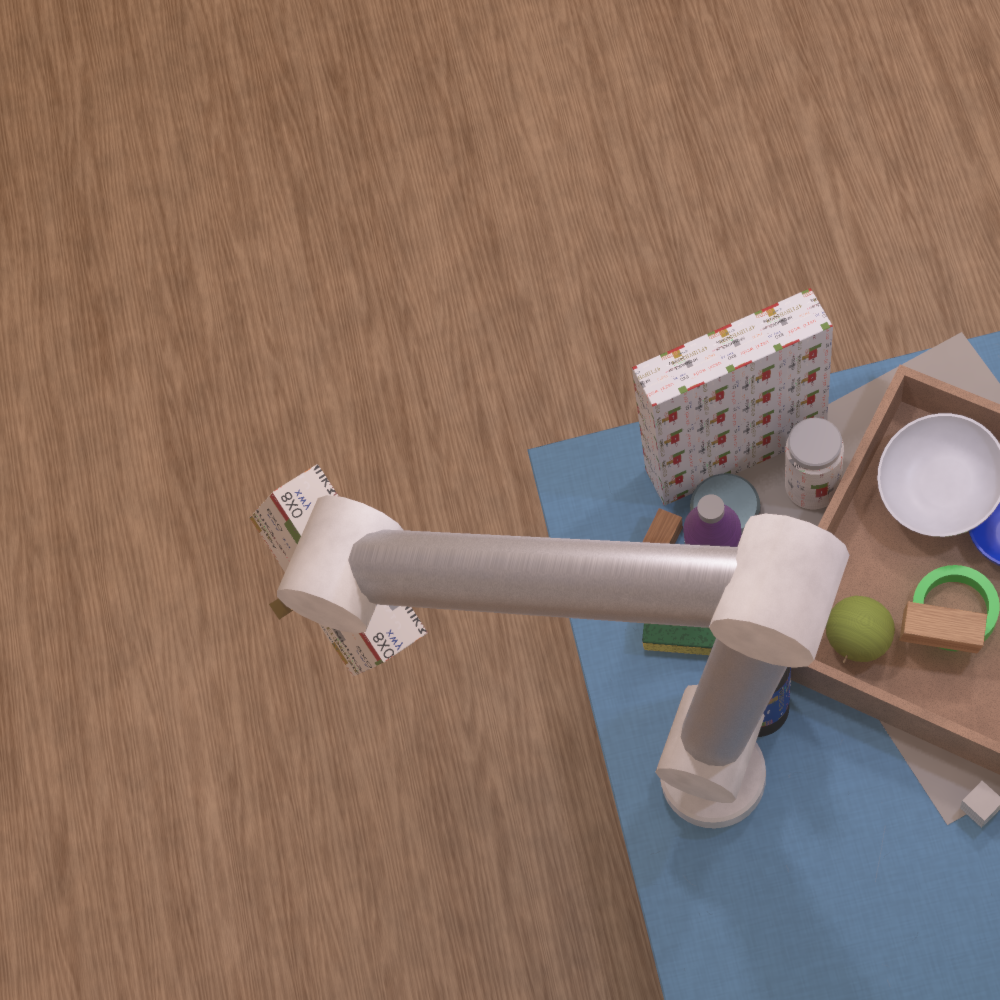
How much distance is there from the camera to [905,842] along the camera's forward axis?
2.34m

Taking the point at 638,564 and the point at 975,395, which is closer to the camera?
the point at 638,564

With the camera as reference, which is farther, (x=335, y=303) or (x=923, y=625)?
(x=335, y=303)

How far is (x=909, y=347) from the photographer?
3.34 m

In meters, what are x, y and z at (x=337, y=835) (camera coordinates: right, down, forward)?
(-0.248, 0.513, 3.131)

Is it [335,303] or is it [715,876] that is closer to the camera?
[715,876]

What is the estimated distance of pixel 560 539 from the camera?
6.072 feet

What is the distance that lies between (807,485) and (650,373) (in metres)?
0.28

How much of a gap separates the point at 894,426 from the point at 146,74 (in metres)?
1.79

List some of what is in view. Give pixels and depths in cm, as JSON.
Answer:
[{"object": "box", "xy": [733, 394], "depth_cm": 234.1}, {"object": "bowl", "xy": [941, 475], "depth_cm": 246.2}]

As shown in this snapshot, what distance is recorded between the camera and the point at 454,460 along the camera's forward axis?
336.0 cm

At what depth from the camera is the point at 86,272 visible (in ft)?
11.78

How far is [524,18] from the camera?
3.69m

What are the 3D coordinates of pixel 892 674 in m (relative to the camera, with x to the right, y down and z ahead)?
(0.462, 0.206, 2.414)

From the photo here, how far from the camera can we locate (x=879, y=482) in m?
2.44

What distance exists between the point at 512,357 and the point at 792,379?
3.618ft

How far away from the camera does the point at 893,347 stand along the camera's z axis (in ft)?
10.98

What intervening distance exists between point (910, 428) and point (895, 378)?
7.0 cm
